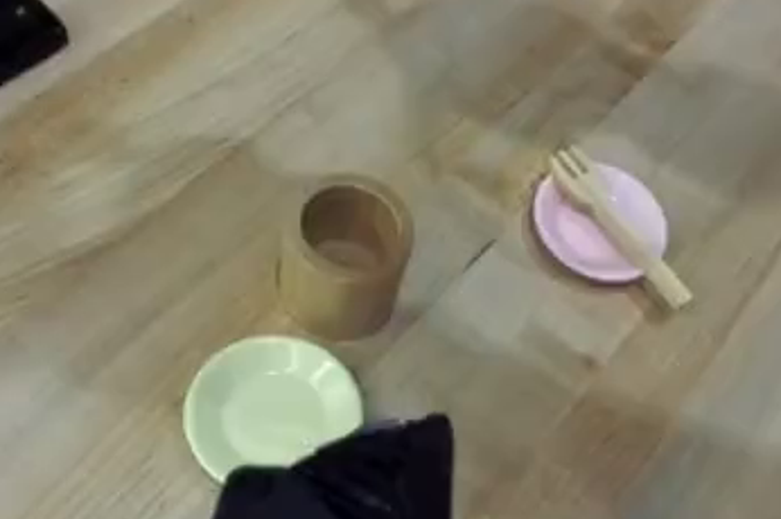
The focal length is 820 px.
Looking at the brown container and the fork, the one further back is the fork.
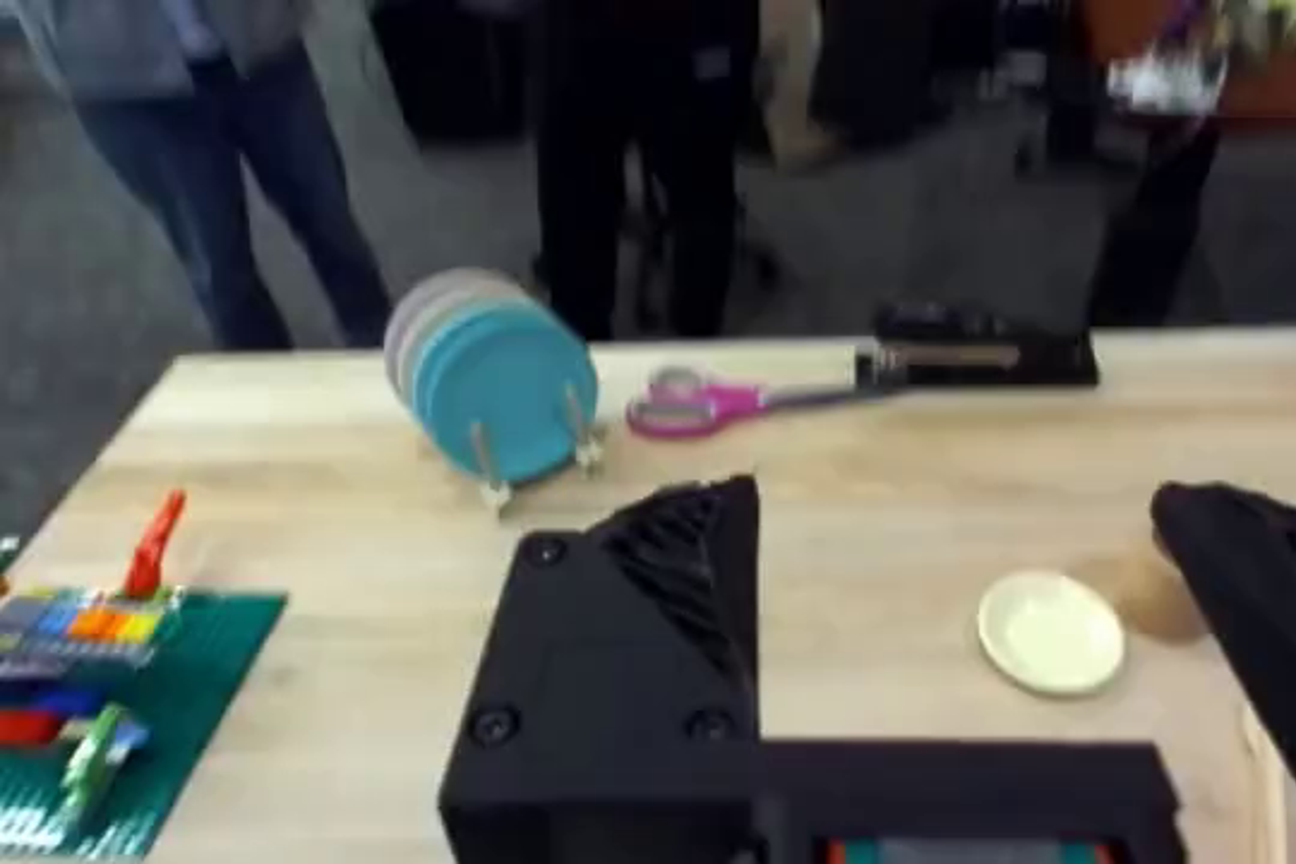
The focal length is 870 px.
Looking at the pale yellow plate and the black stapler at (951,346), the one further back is the black stapler.
